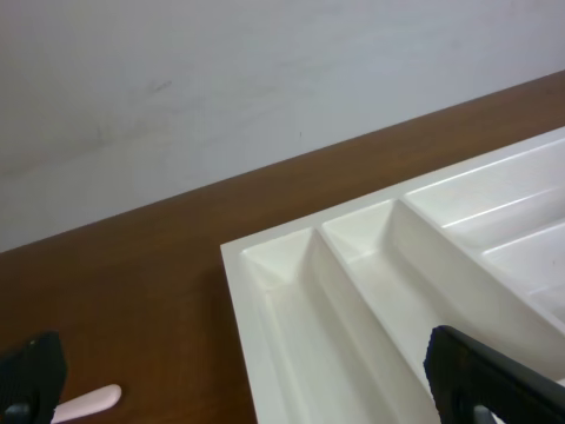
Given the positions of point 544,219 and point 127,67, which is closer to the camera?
point 544,219

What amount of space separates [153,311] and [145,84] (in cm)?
32.5

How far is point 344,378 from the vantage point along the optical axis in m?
0.28

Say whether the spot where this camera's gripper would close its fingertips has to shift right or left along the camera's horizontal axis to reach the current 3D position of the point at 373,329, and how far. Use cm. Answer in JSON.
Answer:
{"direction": "right", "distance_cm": 7.6}

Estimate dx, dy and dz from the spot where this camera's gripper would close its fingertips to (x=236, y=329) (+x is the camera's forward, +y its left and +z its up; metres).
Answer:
(0.240, 0.032, -0.069)

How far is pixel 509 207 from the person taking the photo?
39.7 centimetres

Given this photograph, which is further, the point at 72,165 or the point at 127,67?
the point at 72,165

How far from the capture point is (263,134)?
595 mm

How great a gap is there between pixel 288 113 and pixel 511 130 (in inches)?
11.88

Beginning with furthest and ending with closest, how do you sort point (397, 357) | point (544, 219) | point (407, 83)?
point (407, 83) > point (544, 219) > point (397, 357)

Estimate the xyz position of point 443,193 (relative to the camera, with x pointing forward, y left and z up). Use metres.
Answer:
(0.377, -0.152, 0.017)

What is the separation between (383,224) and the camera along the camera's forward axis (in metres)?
0.38

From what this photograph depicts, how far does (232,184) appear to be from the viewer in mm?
590

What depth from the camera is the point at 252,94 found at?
0.57m

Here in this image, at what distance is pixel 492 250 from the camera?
0.29m

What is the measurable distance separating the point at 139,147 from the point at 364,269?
0.38 m

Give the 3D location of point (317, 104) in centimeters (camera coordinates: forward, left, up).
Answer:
(59.4, -5.2, 16.6)

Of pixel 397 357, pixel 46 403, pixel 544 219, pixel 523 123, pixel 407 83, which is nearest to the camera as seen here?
pixel 46 403

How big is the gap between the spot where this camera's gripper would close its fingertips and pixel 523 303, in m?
0.21

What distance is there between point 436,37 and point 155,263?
20.46 inches

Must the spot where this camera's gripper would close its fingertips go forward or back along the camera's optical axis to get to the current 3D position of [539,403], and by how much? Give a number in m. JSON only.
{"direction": "back", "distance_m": 0.031}

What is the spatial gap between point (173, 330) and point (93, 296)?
0.455 ft

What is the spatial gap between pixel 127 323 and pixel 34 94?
13.99 inches

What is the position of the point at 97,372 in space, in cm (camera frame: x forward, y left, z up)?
(32.6, 16.6, -14.4)

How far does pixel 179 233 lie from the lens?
0.50 metres

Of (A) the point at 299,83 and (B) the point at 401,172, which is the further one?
(A) the point at 299,83

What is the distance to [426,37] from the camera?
1.930 ft
